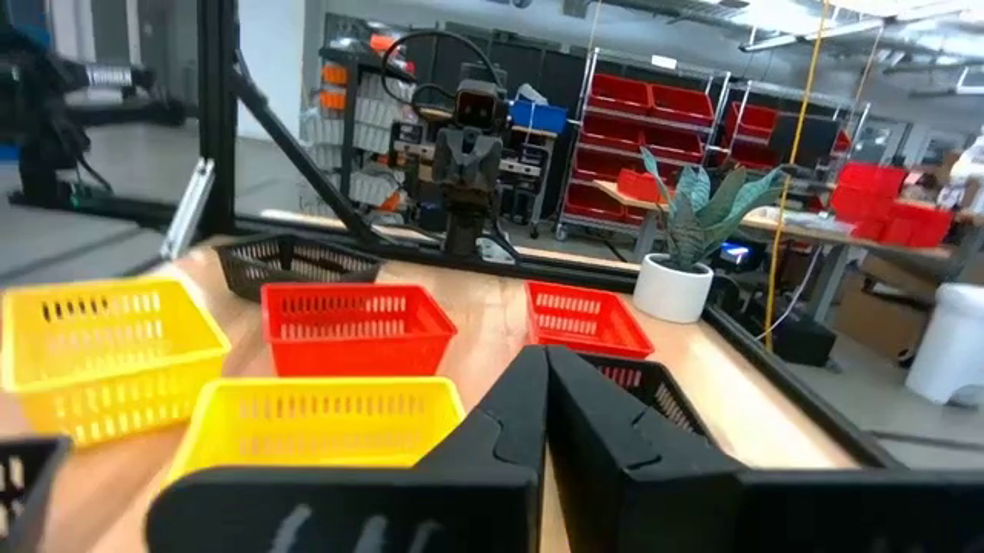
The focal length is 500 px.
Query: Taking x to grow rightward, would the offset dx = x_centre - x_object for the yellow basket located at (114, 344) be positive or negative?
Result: positive
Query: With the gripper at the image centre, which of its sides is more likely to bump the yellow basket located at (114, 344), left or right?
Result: left
